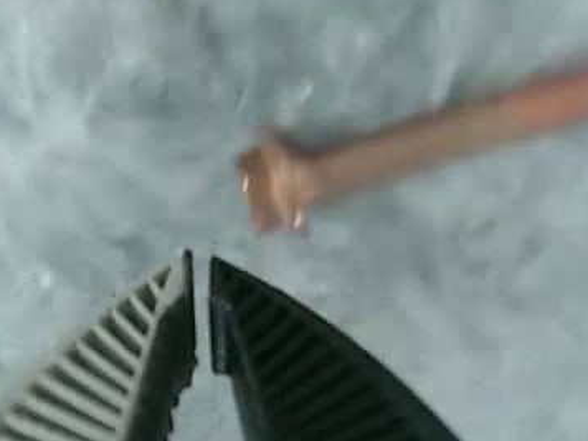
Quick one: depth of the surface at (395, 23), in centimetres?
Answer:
The surface at (395, 23) is at a depth of 13 cm.
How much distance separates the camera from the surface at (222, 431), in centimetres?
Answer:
The range from the camera to the surface at (222, 431) is 17 cm.
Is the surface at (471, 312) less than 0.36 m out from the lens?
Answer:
yes
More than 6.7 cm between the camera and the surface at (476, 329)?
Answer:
yes
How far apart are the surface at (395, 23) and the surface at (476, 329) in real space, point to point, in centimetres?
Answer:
The segment joining the surface at (395, 23) and the surface at (476, 329) has a length of 7 cm.
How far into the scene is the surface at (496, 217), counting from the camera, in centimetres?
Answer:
The distance from the camera to the surface at (496, 217) is 15 cm.
